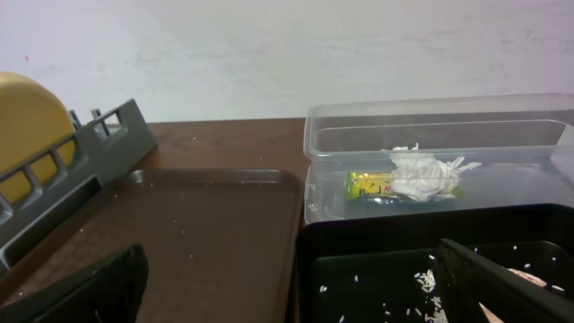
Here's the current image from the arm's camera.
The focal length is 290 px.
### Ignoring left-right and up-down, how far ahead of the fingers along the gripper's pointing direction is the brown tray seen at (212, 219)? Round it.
23 cm from the fingertips.

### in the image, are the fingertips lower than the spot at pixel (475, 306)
No.

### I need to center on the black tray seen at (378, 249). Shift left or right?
It's right for the black tray seen at (378, 249).

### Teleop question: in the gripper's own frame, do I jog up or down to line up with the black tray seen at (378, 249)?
Shift down.

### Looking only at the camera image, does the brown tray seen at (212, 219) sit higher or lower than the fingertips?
The brown tray seen at (212, 219) is higher in the camera image.

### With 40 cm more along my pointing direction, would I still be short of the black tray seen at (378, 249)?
no

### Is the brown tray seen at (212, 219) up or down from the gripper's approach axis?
Shift down.

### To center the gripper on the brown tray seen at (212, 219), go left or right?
Hmm, left.

